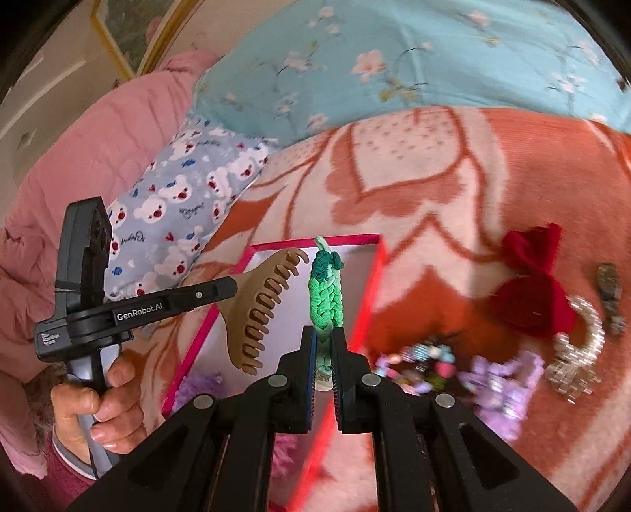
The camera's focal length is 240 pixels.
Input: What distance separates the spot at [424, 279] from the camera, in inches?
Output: Around 9.1in.
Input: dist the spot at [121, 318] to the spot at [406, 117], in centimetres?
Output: Around 43.6cm.
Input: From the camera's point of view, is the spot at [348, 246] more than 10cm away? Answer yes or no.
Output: Yes.
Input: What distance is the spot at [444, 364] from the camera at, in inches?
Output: Around 6.1in.
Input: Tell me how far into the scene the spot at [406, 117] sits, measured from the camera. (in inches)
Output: Around 12.7in.
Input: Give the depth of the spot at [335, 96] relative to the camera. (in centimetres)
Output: Around 38.1cm.
